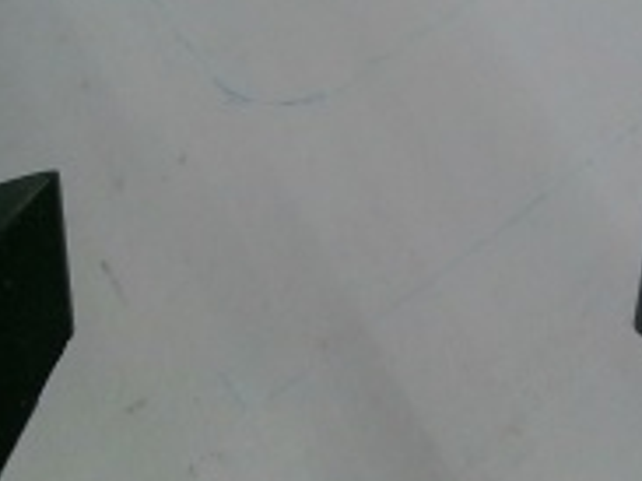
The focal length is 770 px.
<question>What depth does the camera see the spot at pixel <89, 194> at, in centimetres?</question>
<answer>24.7</answer>
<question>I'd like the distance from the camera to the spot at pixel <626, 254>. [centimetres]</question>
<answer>27.1</answer>
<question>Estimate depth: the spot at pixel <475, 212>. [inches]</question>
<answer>10.4</answer>
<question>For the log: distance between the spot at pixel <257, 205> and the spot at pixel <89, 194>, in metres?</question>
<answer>0.056</answer>
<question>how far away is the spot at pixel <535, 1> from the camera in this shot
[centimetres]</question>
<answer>27.8</answer>
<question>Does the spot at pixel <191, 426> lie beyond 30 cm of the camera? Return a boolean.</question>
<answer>False</answer>
